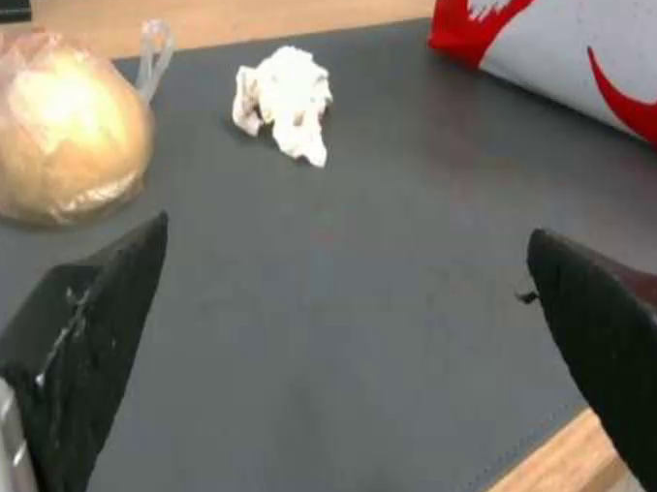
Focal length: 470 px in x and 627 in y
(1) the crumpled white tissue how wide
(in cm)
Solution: 6.5 centimeters.
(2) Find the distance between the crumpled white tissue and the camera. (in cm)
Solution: 29.9 centimeters.
